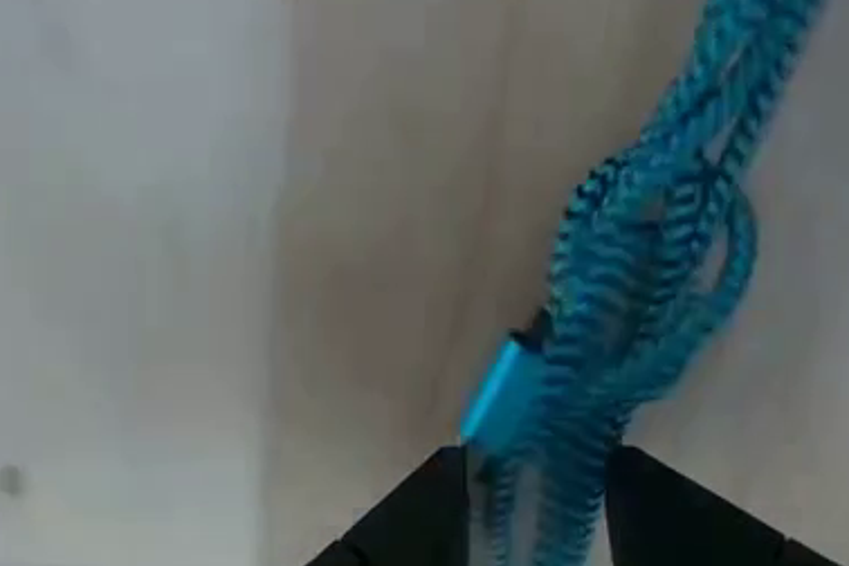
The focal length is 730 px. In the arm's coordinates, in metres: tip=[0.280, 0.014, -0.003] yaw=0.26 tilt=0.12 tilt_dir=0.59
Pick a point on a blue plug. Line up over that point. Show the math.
Blue plug: pixel (506, 391)
Where the gripper would land: (533, 469)
Gap right in the picture ≈ -0.004 m
Gap up in the picture ≈ 0.013 m
Picture right, in the arm's axes = (cos(yaw), sin(yaw)) = (cos(0.26), sin(0.26)) = (0.966, 0.257)
Picture up, in the arm's axes = (-sin(yaw), cos(yaw)) = (-0.257, 0.966)
Move = gap right · picture right + gap up · picture up = -0.004 · (0.966, 0.257) + 0.013 · (-0.257, 0.966) = (-0.007, 0.012) m
Target = tip + move = (0.280, 0.014) + (-0.007, 0.012) = (0.273, 0.026) m
Length of the move = √((-0.007)² + 0.012²) = 0.014 m
Lined up to begin with (within 0.02 m)? 0.014 < 0.02, so yes
